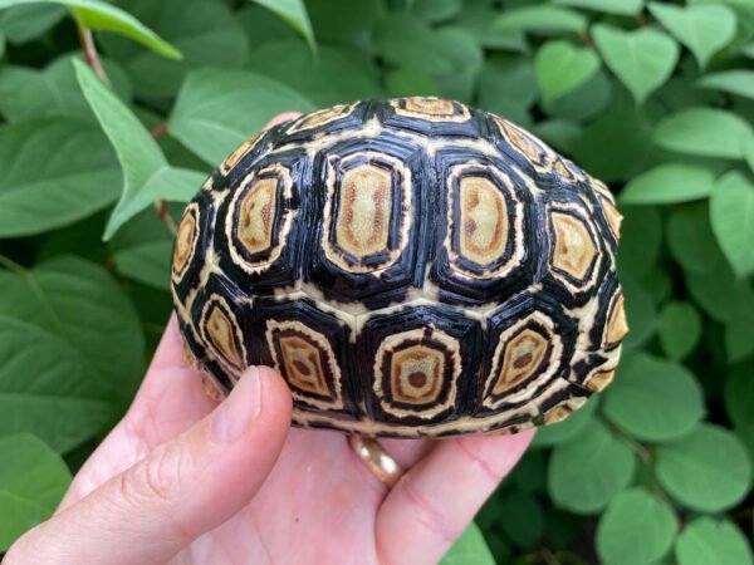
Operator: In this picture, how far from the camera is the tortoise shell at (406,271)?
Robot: 10 inches
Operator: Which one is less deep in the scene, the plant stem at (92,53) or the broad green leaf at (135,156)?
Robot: The broad green leaf
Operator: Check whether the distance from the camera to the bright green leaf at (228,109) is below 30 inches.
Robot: Yes
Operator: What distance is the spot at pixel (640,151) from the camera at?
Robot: 15 inches
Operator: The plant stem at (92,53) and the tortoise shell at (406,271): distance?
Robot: 5 inches
